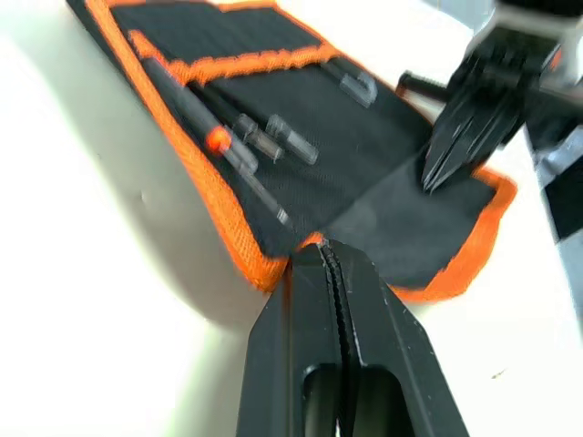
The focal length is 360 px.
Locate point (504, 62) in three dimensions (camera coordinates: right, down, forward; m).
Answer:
(0.106, -0.077, 0.177)

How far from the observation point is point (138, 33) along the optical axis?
15.9 centimetres

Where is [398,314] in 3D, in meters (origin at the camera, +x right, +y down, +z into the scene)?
(0.019, 0.018, 0.064)

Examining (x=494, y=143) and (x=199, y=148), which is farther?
(x=494, y=143)

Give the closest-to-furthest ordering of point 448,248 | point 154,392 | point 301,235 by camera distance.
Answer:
point 154,392
point 301,235
point 448,248

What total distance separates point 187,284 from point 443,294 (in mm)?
85

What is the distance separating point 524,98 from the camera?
0.586 feet

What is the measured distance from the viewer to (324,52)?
0.223 metres

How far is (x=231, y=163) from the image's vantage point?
0.117 meters

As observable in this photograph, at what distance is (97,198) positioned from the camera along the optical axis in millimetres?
103

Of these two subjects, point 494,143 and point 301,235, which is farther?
point 494,143

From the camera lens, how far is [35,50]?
13.6 centimetres

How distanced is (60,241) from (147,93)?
0.055 meters

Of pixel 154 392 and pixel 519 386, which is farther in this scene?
pixel 519 386

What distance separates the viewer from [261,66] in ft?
0.586

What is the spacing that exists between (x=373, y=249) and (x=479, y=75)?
0.409 feet

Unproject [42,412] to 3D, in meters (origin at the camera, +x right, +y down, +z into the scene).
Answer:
(-0.046, 0.036, 0.066)

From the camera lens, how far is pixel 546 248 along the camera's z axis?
179 mm

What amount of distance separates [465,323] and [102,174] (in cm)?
12.8

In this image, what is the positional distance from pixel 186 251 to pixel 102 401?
0.042 meters

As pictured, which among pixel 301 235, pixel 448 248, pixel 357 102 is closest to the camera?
pixel 301 235

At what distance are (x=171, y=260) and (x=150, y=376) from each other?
1.22 inches

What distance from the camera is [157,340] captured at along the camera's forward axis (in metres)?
0.083
